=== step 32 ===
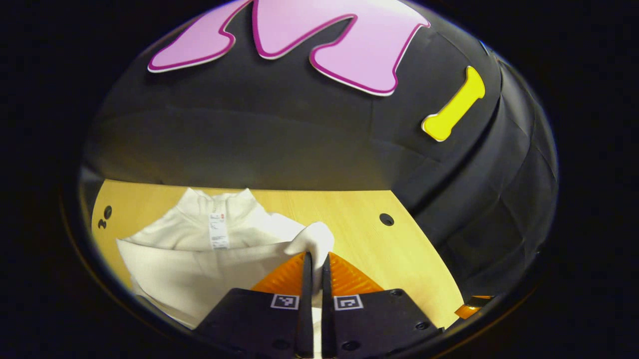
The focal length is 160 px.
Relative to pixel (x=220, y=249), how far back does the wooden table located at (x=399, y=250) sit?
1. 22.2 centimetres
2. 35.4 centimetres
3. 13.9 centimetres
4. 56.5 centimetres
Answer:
3
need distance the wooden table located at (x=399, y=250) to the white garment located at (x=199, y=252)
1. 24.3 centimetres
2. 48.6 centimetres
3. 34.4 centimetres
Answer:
2
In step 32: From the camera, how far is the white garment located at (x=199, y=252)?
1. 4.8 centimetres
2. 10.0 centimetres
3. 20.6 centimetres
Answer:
3
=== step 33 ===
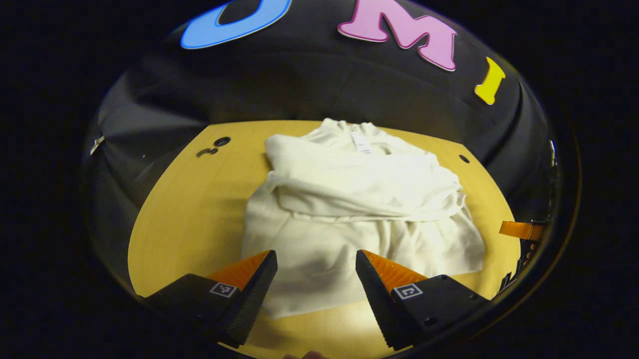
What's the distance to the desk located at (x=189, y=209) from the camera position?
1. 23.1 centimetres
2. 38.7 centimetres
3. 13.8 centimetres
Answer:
1
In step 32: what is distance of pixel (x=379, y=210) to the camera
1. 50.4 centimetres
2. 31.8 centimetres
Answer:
1
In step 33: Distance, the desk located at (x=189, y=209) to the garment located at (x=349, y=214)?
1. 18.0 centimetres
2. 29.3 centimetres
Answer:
2
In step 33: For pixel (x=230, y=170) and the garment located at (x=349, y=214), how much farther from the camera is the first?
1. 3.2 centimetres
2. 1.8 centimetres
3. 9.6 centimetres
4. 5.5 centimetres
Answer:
3
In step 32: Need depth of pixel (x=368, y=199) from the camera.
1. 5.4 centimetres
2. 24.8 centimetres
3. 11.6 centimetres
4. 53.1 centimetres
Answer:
4
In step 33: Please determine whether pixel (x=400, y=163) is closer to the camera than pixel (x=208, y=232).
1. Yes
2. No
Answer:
2
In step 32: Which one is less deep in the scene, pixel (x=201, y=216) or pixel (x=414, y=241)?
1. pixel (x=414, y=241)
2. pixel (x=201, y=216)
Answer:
2
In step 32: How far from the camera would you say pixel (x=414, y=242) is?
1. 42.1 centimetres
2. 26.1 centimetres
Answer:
1
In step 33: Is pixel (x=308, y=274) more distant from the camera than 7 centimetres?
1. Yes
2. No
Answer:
1
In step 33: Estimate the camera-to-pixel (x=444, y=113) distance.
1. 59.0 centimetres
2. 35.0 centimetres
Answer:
2
